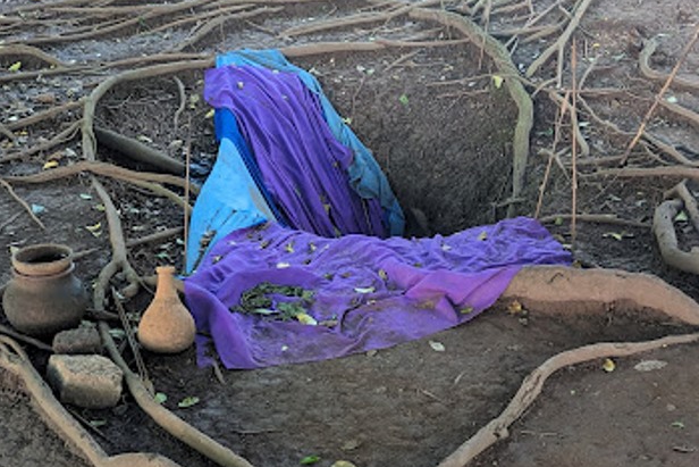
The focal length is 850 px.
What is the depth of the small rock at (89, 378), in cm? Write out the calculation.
Opposite edges: (46, 378), (123, 378)
Actual span ~ 27.3 cm
Span in the image = 123 - 46 = 77 px
Distance from the camera = focal length * actual span / span in the image = 850 * 27.3 / 77 = 301.4 cm
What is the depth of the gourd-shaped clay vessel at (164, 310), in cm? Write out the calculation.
Opposite edges: (166, 265), (166, 354)
Actual span ~ 34.2 cm
Span in the image = 354 - 265 = 89 px
Distance from the camera = focal length * actual span / span in the image = 850 * 34.2 / 89 = 326.6 cm
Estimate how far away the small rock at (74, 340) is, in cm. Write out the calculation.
Opposite edges: (51, 341), (102, 340)
Actual span ~ 19.0 cm
Span in the image = sqrt((102 - 51)**2 + (341 - 340)**2) = 51 px
Distance from the camera = focal length * actual span / span in the image = 850 * 19.0 / 51 = 316.7 cm
